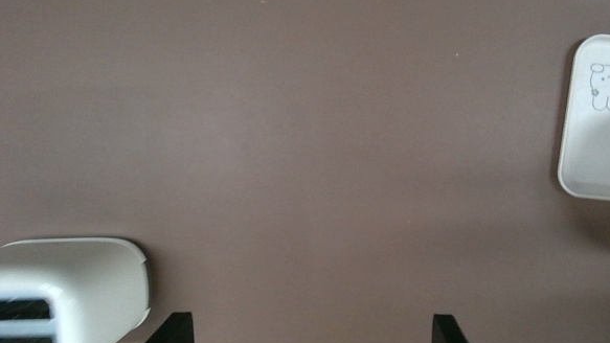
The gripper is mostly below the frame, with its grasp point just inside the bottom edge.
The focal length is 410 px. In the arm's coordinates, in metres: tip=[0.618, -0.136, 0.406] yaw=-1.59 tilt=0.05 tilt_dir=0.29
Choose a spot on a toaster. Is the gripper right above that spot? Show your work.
Toaster: pixel (69, 290)
Going straight down, the gripper lands at: (335, 216)
Gap right in the image ≈ -0.284 m
Gap up in the image ≈ -0.057 m
Image right, in the arm's axes = (cos(yaw), sin(yaw)) = (cos(-1.59), sin(-1.59)) = (-0.019, -1.000)
Image up, in the arm's axes = (-sin(yaw), cos(yaw)) = (1.000, -0.019)
Move = gap right × image right + gap up × image up = -0.284 × (-0.019, -1.000) + (-0.057) × (1.000, -0.019) = (-0.052, 0.285) m
Goal = tip + move = (0.618, -0.136) + (-0.052, 0.285) = (0.566, 0.149) m
Distance to move = √((-0.052)² + 0.285²) = 0.290 m
Lined up (within 0.02 m)? 0.290 ≥ 0.02, so no
